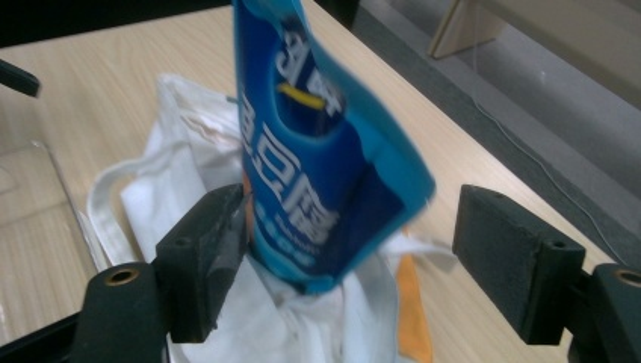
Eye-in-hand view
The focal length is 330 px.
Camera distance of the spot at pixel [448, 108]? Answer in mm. About 1408 mm
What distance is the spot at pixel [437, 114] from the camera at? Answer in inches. About 18.7 in
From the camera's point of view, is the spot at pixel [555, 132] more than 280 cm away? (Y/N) N
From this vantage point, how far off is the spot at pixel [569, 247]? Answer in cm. About 6.5 cm
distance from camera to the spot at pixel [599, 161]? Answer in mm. About 1376 mm
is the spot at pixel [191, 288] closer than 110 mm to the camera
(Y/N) Y
